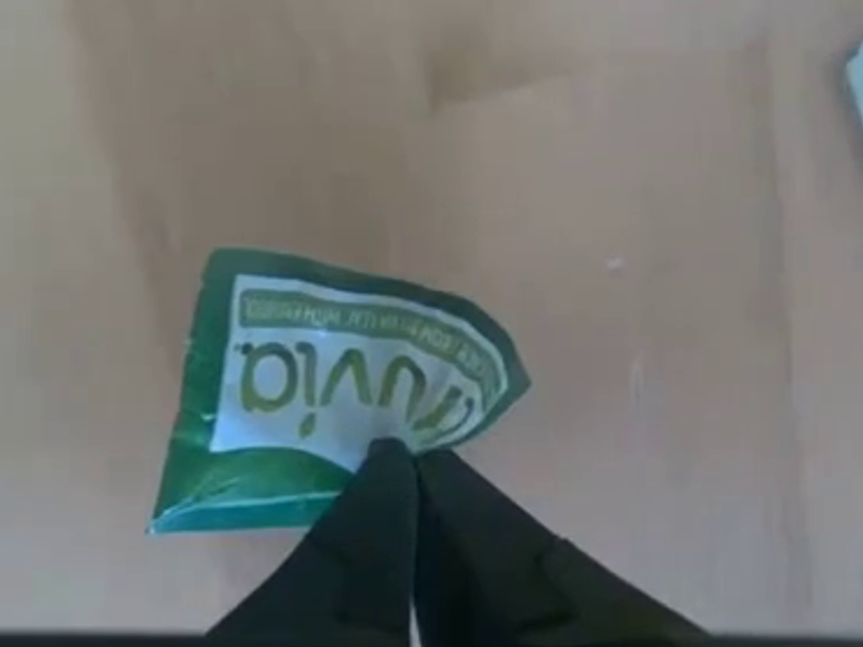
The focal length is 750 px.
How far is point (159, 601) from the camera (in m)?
0.126
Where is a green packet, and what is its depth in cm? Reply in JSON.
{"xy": [343, 357], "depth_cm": 11.0}
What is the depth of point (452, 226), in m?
0.110
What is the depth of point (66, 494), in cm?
12.1
